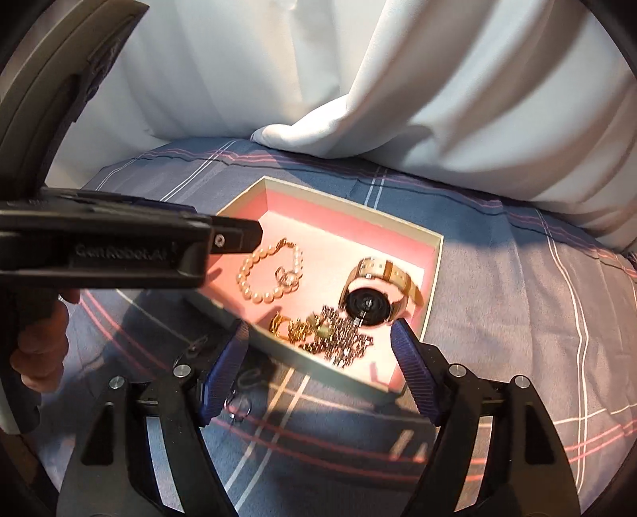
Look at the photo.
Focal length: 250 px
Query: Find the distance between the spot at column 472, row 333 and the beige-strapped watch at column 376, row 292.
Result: 97 mm.
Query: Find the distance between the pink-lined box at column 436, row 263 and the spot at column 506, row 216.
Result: 207 mm.
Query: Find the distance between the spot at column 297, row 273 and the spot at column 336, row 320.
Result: 60 mm.
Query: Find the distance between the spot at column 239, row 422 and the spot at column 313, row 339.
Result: 88 mm.
